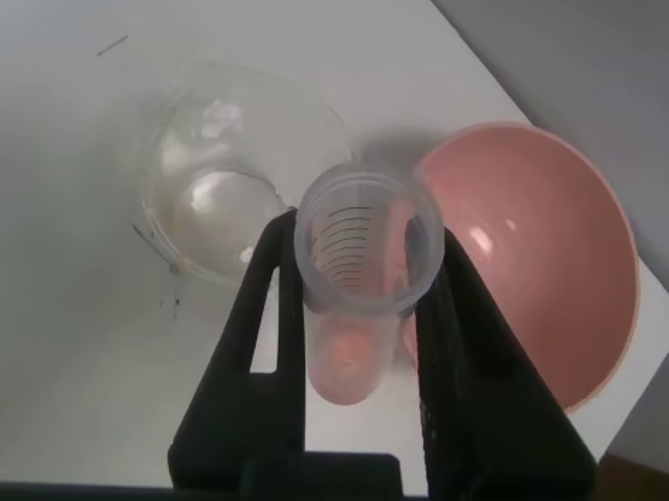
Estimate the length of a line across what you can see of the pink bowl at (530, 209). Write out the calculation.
Physical size ≈ 14.2 cm
Edges: (477, 126), (622, 355)
Apparent size = sqrt((622 - 477)^2 + (355 - 126)^2) = 271 px
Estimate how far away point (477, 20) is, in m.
0.31
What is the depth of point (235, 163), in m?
0.27
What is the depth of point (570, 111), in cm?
30.7
